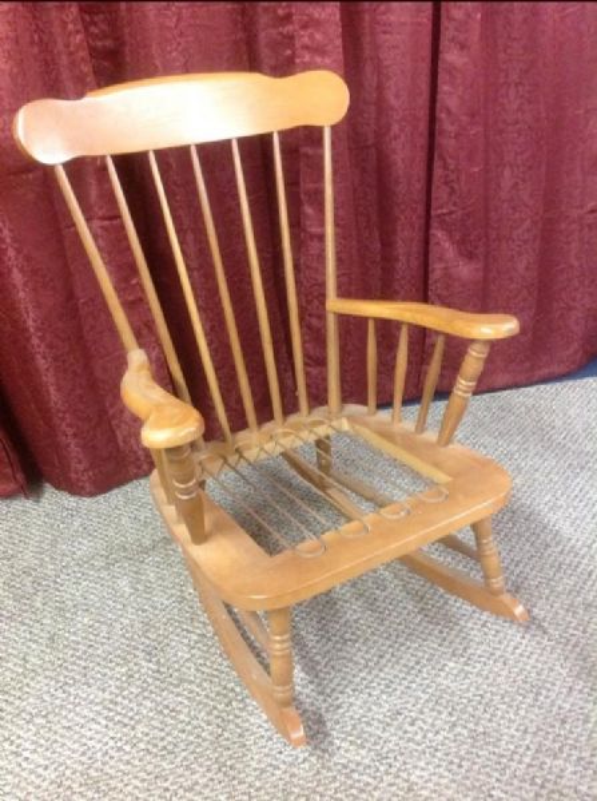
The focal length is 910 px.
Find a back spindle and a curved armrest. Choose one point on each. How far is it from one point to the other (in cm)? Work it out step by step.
Back spindle: at (191, 300), depth ≈ 168.6 cm
Curved armrest: at (432, 317), depth ≈ 155.8 cm
Offset across the image ≈ 42.9 cm
Depth offset = 168.6 - 155.8 = 12.8 cm
Total distance = sqrt(offset across the image^2 + depth offset^2) = sqrt(42.9^2 + 12.8^2) = 44.8 cm
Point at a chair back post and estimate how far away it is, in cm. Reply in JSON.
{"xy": [331, 281], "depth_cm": 178.6}
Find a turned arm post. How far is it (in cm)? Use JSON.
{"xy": [462, 389], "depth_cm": 155.0}
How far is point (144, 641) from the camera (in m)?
1.802
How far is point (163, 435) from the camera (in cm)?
122.6
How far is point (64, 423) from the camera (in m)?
2.080
